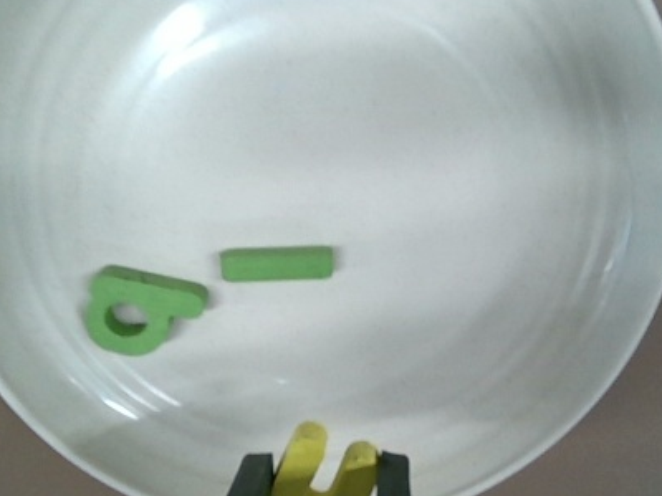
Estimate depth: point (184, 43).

approx. 17.3 cm

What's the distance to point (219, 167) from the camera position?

approx. 18.4 cm

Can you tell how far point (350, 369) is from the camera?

approx. 20.6 cm

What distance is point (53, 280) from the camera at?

approx. 18.5 cm

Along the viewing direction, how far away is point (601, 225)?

approx. 18.5 cm

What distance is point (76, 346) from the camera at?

approx. 19.0 cm

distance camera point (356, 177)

approx. 18.7 cm

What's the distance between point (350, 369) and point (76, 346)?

approx. 8.2 cm

